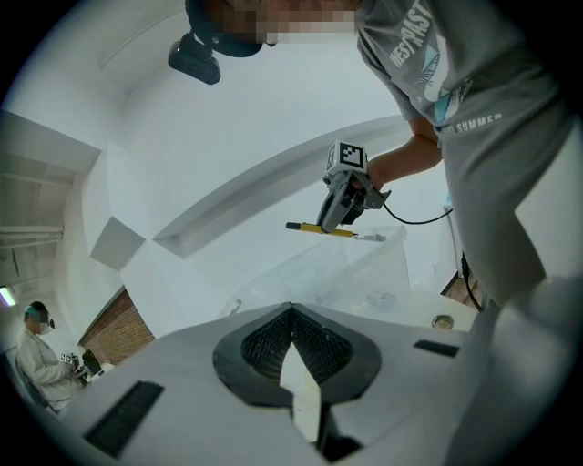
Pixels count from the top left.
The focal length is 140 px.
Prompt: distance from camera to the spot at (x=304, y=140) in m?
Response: Approx. 0.511 m.

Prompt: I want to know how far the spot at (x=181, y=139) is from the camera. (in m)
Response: Approx. 0.462 m.

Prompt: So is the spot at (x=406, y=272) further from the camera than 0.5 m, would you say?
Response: No.

